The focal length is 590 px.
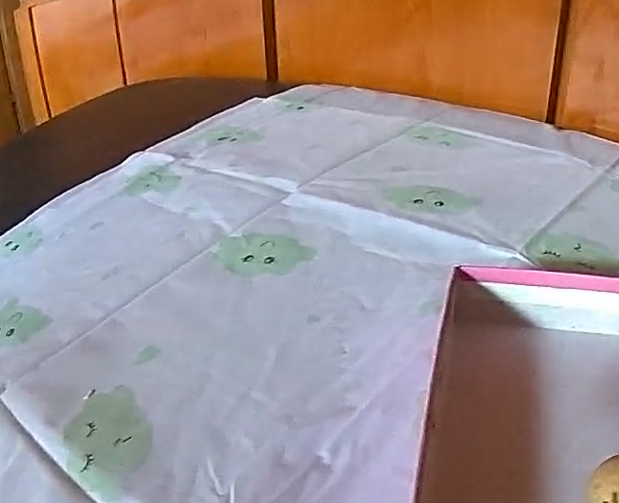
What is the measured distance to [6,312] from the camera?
0.354m

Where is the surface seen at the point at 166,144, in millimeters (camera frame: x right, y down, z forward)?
(-143, -108, 565)

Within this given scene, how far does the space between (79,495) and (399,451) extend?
137mm

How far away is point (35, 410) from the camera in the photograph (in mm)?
269

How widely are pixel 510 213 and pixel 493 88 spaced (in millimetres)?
249

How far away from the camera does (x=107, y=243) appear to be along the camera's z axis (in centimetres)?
40.8

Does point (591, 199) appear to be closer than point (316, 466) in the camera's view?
No

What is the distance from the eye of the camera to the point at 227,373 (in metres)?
0.272

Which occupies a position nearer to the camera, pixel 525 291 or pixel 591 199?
pixel 525 291

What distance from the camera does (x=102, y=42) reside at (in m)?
0.987

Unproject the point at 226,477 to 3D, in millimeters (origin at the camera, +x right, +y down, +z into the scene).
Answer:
(-35, 85, 218)

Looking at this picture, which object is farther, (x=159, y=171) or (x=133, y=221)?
(x=159, y=171)

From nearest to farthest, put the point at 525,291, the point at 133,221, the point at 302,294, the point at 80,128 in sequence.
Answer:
the point at 525,291, the point at 302,294, the point at 133,221, the point at 80,128

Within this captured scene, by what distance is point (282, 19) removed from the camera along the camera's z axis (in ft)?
2.323

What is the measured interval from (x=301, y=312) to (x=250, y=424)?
7.8 cm

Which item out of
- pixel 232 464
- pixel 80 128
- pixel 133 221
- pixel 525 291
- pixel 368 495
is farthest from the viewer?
pixel 80 128

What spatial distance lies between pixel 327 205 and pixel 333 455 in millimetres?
211

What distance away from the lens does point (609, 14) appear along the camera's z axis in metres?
0.450

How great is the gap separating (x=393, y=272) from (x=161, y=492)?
17.4cm

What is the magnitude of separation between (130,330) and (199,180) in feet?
0.611

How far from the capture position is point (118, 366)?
0.289m

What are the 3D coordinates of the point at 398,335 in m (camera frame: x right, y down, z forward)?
(0.043, 0.040, 0.280)

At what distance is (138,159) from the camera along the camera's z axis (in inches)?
21.27
